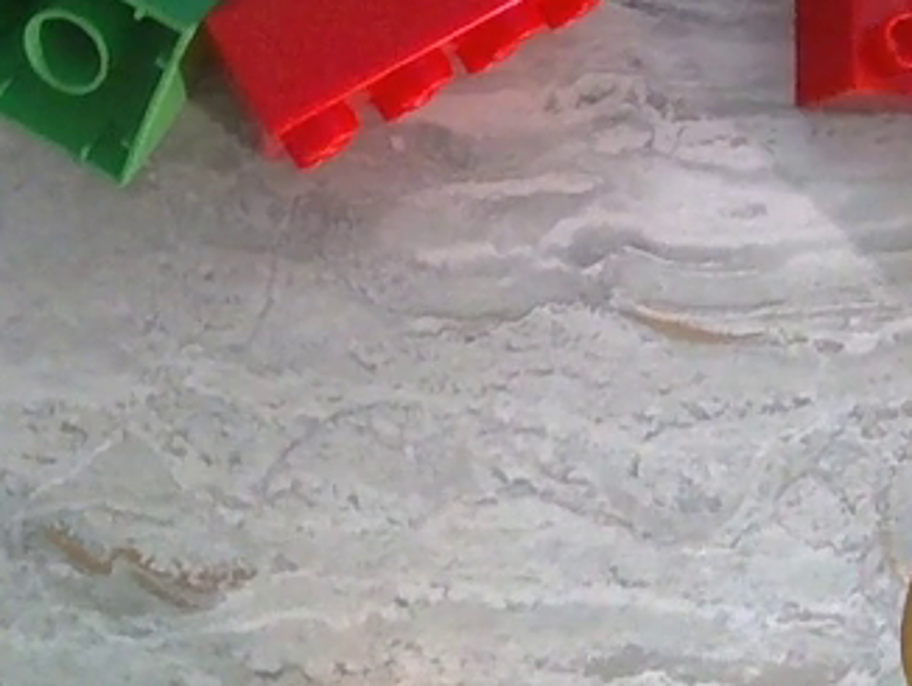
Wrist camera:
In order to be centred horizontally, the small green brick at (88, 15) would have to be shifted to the right.
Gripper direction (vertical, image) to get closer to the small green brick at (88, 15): up.
